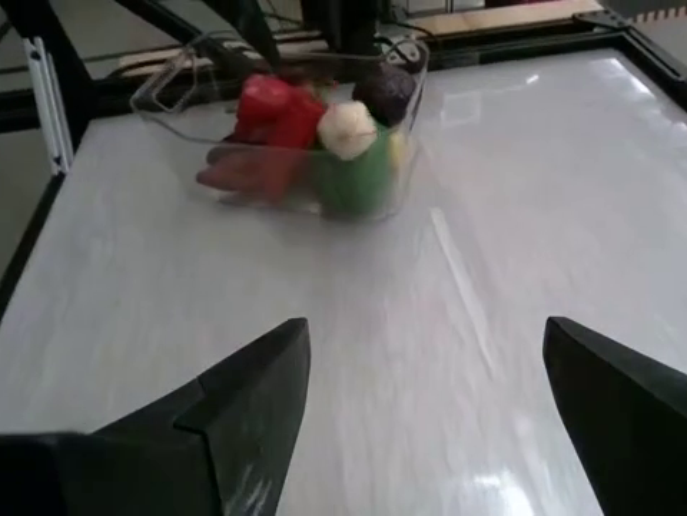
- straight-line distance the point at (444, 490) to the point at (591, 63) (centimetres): 58.6
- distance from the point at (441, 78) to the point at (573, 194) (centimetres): 26.5
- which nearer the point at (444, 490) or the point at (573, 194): point at (444, 490)
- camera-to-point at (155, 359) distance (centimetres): 38.0
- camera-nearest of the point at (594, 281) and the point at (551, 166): point at (594, 281)
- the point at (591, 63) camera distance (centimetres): 60.2
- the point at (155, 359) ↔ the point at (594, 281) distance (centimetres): 36.4
